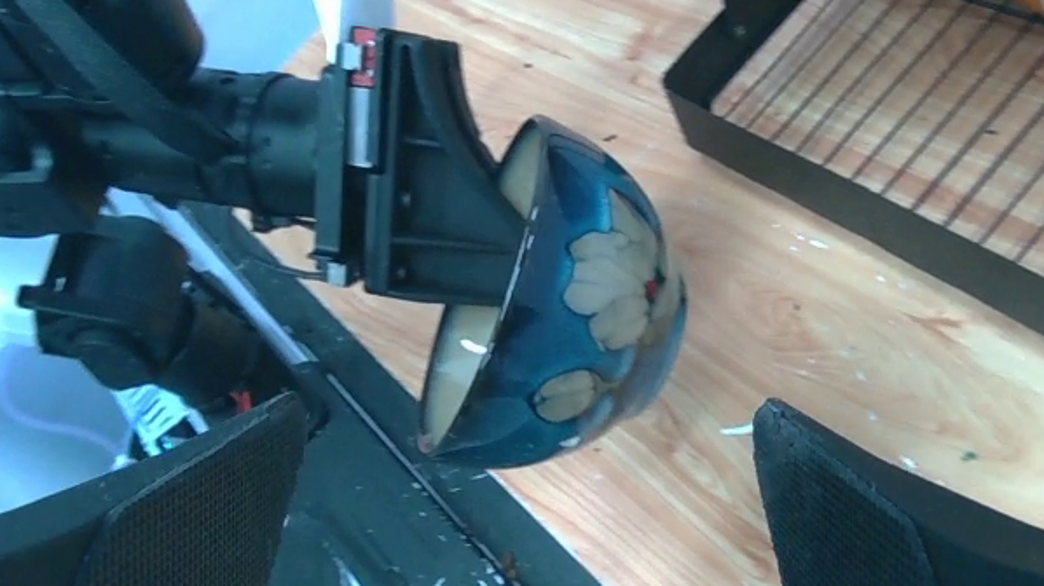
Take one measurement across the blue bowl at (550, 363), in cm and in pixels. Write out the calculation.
True size ~ 9.8 cm
Edges: (508, 466), (624, 169)
Size in the image = sqrt((624 - 508)**2 + (466 - 169)**2) = 319 px
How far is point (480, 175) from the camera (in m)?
0.29
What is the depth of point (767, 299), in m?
0.40
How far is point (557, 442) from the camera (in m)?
0.23
